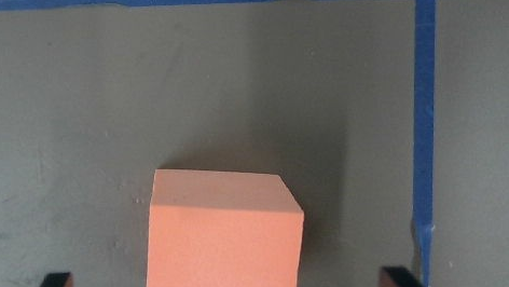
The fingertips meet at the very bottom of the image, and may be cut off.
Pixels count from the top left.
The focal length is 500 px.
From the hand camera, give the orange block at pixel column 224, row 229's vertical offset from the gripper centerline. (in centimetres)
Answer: up 0.5 centimetres
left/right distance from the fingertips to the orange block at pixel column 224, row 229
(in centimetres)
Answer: right 0.3 centimetres
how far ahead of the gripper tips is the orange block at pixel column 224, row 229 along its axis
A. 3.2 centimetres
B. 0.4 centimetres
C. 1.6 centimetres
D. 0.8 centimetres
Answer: A. 3.2 centimetres
